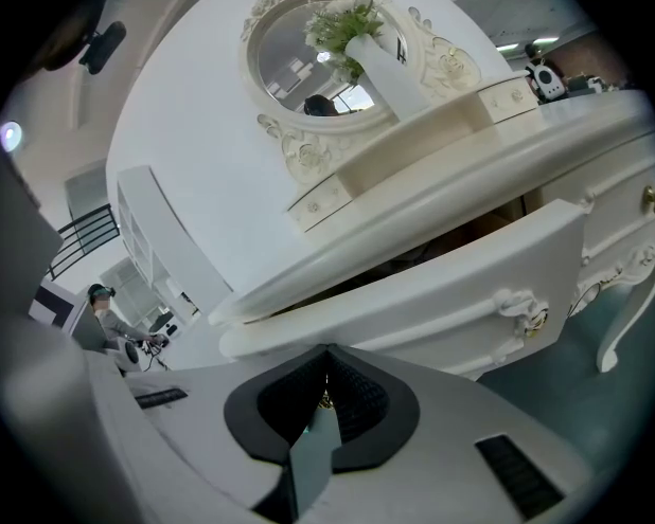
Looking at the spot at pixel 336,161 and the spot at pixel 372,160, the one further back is the spot at pixel 336,161.
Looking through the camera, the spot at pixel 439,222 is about 0.082 m away.
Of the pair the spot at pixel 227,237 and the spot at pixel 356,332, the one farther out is the spot at pixel 227,237.
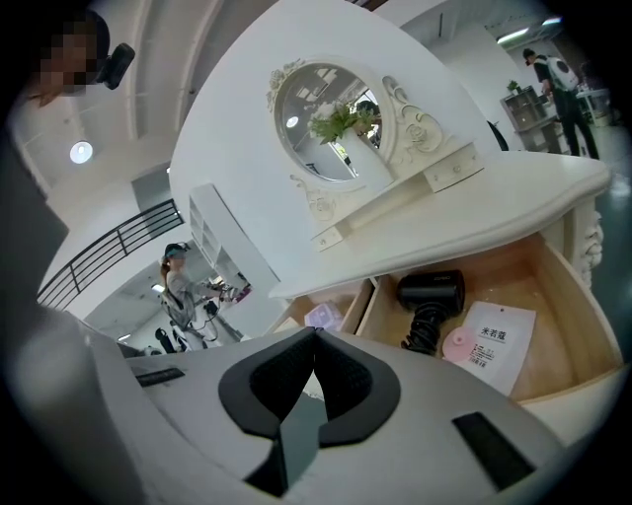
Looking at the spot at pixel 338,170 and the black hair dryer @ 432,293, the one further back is the spot at pixel 338,170.
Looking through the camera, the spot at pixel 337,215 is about 0.699 m away.
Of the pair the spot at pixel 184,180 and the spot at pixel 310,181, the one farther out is the spot at pixel 184,180.
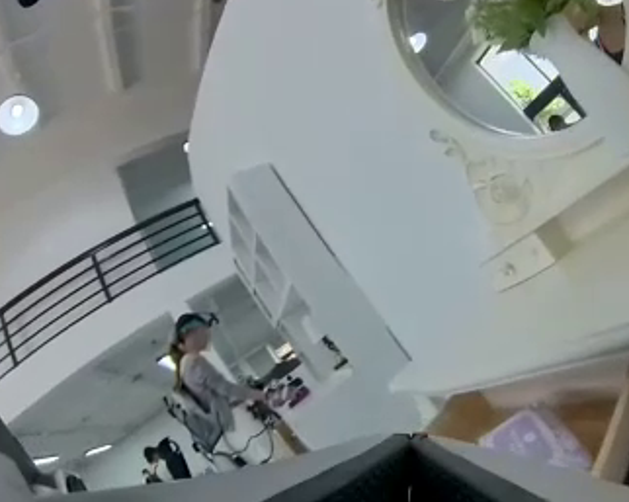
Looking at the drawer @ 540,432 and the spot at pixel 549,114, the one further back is the spot at pixel 549,114.
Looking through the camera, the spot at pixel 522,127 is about 0.481 m away.
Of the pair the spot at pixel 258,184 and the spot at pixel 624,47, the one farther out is the spot at pixel 258,184.
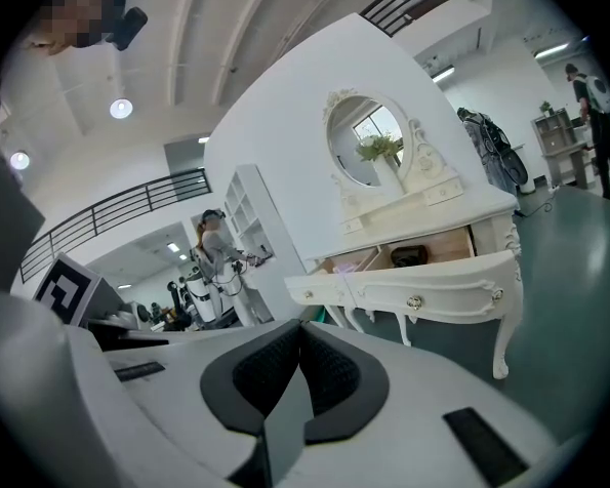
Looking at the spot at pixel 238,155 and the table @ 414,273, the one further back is the spot at pixel 238,155.
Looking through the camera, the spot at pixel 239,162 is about 1.935 m away.
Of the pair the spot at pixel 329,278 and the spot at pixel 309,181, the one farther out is the spot at pixel 309,181.
